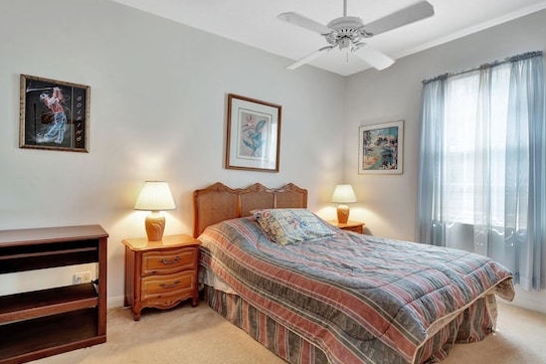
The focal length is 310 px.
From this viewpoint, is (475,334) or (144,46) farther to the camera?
(144,46)

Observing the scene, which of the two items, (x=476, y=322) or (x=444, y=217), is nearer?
(x=476, y=322)

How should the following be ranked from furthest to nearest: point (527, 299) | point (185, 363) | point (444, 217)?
point (444, 217), point (527, 299), point (185, 363)

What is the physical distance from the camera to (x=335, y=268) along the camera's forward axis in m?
2.08

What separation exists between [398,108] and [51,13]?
372cm

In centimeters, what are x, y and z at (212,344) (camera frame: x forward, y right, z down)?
(221, -44, 118)

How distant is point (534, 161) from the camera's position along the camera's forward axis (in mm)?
2845

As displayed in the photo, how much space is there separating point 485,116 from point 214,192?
2882mm

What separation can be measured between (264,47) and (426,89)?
6.40ft

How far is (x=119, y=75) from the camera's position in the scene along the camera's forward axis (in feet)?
9.30

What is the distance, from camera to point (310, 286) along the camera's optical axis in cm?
187

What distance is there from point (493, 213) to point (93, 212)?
379cm

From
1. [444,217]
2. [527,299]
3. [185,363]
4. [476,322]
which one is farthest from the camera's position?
[444,217]

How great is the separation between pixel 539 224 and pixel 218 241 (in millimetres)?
2910

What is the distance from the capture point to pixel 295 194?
403cm

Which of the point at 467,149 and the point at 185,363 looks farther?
the point at 467,149

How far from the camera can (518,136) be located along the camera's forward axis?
116 inches

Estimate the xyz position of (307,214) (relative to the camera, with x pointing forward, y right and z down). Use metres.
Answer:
(3.40, 0.37, 0.36)

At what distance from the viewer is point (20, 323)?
7.59 ft

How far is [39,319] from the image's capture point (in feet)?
7.79

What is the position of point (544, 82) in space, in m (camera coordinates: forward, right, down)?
(2.87, 2.45, -0.89)

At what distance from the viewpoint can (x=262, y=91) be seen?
3791 millimetres

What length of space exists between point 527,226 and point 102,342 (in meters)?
3.70
